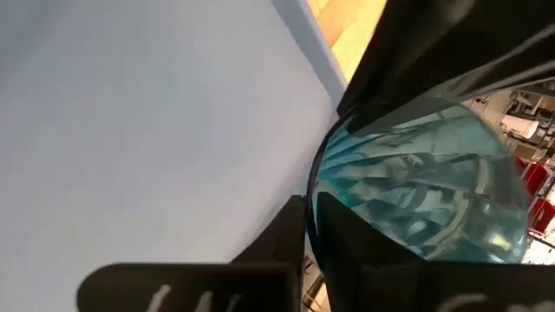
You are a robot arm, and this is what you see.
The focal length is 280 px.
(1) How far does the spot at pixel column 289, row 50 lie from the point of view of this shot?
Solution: about 291 millimeters
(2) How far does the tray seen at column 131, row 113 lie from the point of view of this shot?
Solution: about 215 millimeters
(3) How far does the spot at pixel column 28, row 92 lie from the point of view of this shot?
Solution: about 169 millimeters
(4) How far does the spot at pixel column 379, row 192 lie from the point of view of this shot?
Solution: about 136 millimeters
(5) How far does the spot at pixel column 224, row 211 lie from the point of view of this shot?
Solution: about 336 millimeters
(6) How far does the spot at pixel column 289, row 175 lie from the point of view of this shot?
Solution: about 392 millimeters
